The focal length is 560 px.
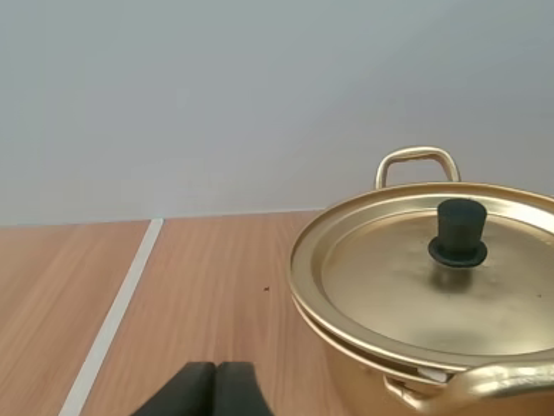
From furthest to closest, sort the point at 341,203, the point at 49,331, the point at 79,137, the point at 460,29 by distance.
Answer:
the point at 79,137 → the point at 460,29 → the point at 49,331 → the point at 341,203

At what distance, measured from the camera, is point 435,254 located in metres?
0.269

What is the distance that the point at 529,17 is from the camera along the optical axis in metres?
0.408

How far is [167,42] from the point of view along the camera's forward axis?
43.0 cm

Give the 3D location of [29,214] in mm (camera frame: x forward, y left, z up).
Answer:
(515, 231, -6)

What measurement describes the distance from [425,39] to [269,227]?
7.57 inches

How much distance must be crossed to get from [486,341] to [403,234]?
3.85 inches

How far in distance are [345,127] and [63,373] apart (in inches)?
11.04

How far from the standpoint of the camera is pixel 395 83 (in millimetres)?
438

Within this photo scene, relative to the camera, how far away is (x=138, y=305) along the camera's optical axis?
15.32 inches

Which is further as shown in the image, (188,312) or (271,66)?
(271,66)

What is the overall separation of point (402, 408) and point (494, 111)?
293 mm

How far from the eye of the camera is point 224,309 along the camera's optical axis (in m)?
0.377

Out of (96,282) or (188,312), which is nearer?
(188,312)

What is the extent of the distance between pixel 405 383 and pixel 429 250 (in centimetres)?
7.8

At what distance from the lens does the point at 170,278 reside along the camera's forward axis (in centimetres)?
41.7

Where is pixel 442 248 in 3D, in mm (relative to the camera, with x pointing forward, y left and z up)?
(271, -81, -20)

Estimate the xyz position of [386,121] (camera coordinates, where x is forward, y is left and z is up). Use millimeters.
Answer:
(454, -88, 69)

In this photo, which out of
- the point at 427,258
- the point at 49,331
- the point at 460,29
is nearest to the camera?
the point at 427,258

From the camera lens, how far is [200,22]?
16.61 inches

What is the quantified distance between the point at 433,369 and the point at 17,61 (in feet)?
1.300

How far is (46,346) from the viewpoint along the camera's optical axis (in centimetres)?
35.5

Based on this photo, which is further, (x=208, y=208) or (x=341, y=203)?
(x=208, y=208)
